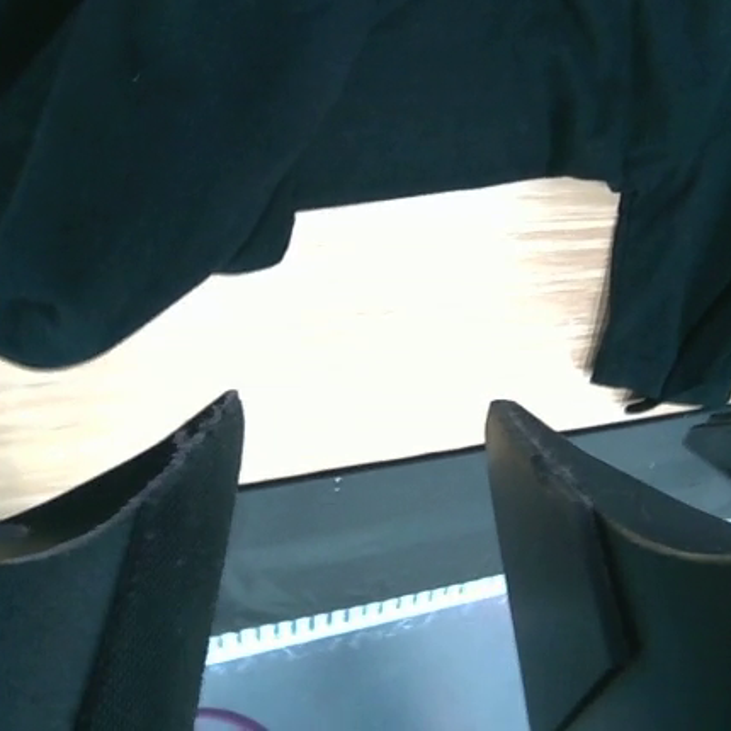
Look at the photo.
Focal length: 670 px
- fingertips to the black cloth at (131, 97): 4.1 inches
